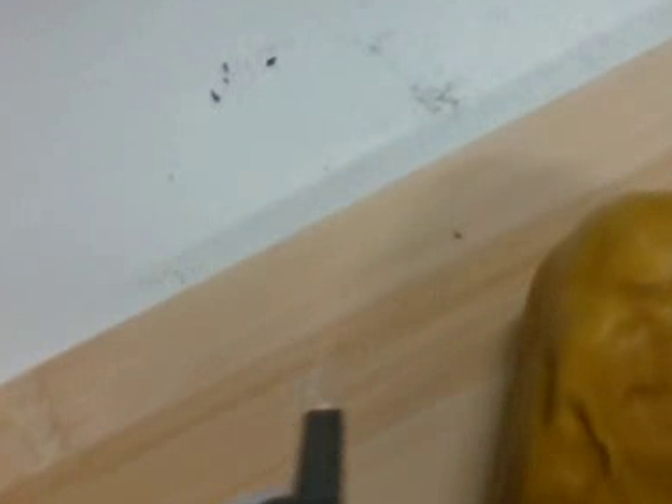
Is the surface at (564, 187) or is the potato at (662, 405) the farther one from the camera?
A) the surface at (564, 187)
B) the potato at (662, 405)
A) the surface at (564, 187)

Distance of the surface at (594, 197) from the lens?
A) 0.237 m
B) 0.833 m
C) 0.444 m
A) 0.237 m

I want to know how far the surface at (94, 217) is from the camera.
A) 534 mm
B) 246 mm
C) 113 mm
B) 246 mm

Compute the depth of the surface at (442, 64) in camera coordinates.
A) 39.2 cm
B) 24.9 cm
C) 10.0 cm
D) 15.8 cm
B) 24.9 cm

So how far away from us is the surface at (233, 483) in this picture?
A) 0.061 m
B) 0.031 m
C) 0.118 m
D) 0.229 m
D) 0.229 m

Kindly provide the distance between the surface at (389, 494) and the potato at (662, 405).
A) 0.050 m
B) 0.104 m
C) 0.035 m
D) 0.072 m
D) 0.072 m

